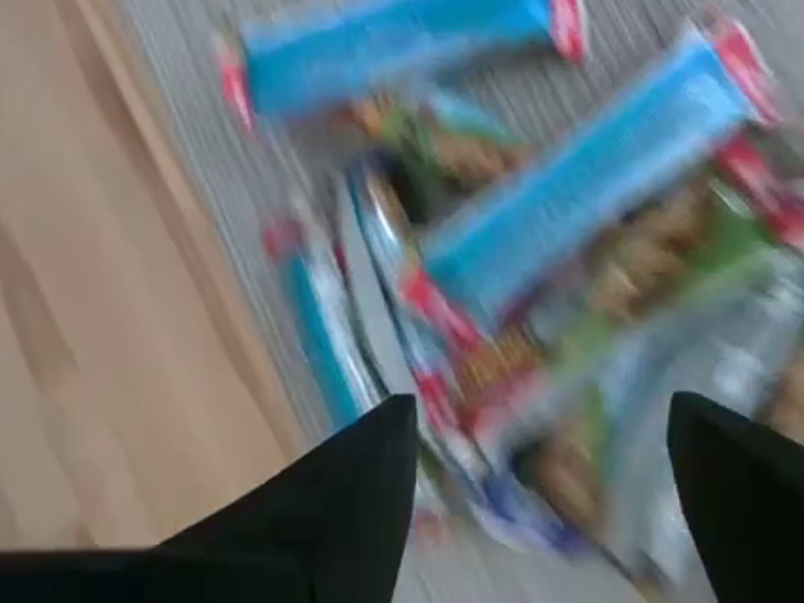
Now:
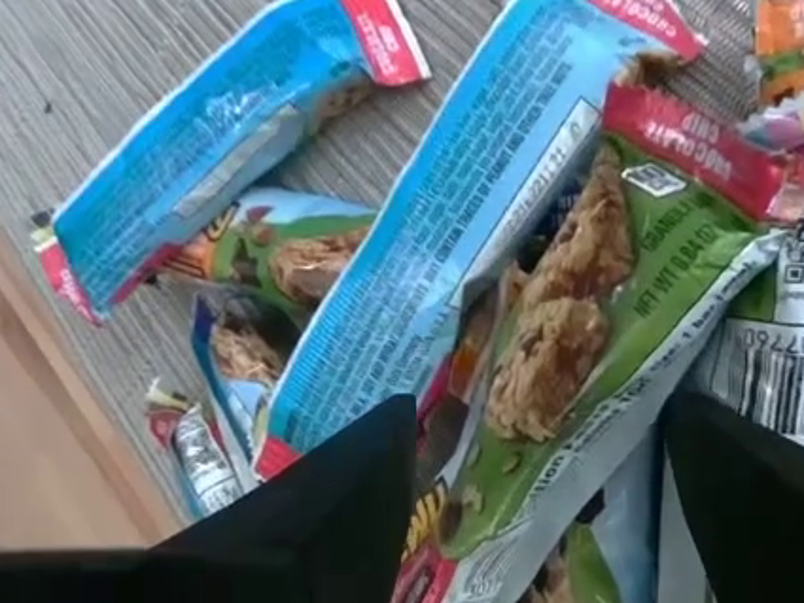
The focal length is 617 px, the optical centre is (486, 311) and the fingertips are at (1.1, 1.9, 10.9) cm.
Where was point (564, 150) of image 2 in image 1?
[682, 160]
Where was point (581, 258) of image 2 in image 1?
[681, 232]
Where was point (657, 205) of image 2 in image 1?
[731, 216]
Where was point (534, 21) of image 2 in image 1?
[692, 69]
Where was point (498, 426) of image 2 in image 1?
[600, 309]
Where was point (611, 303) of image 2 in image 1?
[690, 260]
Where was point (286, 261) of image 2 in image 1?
[449, 151]
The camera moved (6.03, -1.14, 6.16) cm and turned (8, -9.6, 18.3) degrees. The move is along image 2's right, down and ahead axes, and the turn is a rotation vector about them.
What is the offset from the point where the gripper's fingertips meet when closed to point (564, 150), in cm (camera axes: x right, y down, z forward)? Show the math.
Match in image 1: (682, 160)
Lens distortion: small
With the camera's turn undone = (682, 160) rotated by (-8, 9.6, -18.3) degrees = (746, 169)
Parallax in x = 746 − 564 = 182 px
Pixels from centre = 746 − 486 = 260 px
Depth = (focal length × move right − pixels from centre × move ahead) / parallax = (617 × 6.03 − 260 × 6.16) / 182 = (3720.51 − 1601.6) / 182 = 2118.91 / 182 = 11.6 cm
Right of the camera = (x − centre x) × depth / focal length = (564 − 486) × 11.6 / 617 = 1.5 cm
Down from the camera = (y − centre y) × depth / focal length = (150 − 311) × 11.6 / 617 = -3.0 cm
Offset = (right, down, depth) − fingertips = (1.5, -3.0, 11.6) − (1.1, 1.9, 10.9) = (0.4, -4.9, 0.7) cm
If I closed now, would that point be between the fingertips? no
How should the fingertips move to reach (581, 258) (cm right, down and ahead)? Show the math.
Match in image 1: (681, 232)
Lens distortion: small
With the camera's turn undone = (681, 232) rotated by (-8, 9.6, -18.3) degrees = (773, 238)
Parallax in x = 773 − 581 = 192 px
Pixels from centre = 773 − 486 = 287 px
Depth = (focal length × move right − pixels from centre × move ahead) / parallax = (617 × 6.03 − 287 × 6.16) / 192 = (3720.51 − 1767.92) / 192 = 1952.59 / 192 = 10.2 cm
Right of the camera = (x − centre x) × depth / focal length = (581 − 486) × 10.2 / 617 = 1.6 cm
Down from the camera = (y − centre y) × depth / focal length = (258 − 311) × 10.2 / 617 = -0.9 cm
Offset = (right, down, depth) − fingertips = (1.6, -0.9, 10.2) − (1.1, 1.9, 10.9) = (0.5, -2.8, -0.7) cm
If I closed now, would that point be between the fingertips? no
